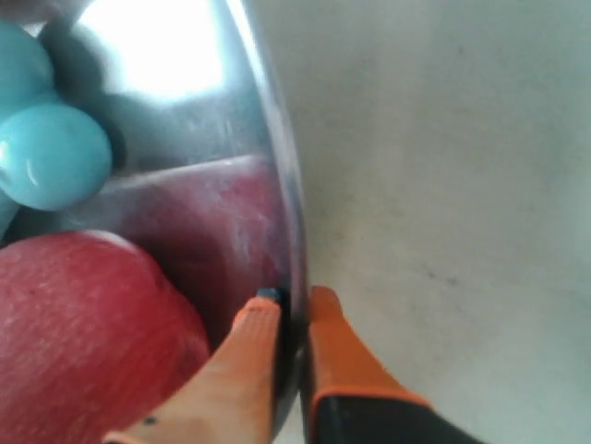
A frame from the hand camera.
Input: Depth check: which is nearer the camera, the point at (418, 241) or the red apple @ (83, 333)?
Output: Between the point at (418, 241) and the red apple @ (83, 333), the one more in the foreground is the red apple @ (83, 333).
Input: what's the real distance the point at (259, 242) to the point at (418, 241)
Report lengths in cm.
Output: A string stretched from the point at (259, 242) to the point at (418, 241) would measure 7.1 centimetres.
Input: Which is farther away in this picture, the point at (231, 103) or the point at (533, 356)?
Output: Comparing the point at (533, 356) and the point at (231, 103), the more distant object is the point at (533, 356).
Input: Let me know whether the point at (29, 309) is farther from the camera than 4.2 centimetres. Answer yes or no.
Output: Yes.
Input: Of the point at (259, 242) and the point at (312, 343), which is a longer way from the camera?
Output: Of the two, the point at (259, 242) and the point at (312, 343), the farther is the point at (259, 242).
